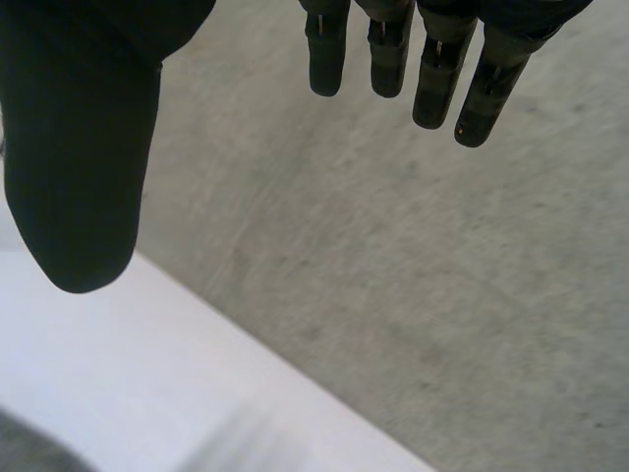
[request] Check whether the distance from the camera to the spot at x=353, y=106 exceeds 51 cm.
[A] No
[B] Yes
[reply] B
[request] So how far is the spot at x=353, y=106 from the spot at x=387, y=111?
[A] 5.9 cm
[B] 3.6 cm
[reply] A
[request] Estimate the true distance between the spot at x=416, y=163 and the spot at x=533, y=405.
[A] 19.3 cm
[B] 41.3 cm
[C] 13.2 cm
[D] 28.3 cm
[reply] B
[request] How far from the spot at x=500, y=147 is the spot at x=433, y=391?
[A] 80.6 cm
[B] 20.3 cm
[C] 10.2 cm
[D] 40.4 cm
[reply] D
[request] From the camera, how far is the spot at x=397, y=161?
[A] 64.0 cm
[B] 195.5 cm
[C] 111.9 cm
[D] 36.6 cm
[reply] A
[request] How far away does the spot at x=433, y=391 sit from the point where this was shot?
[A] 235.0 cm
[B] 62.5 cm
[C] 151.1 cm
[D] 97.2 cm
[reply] B
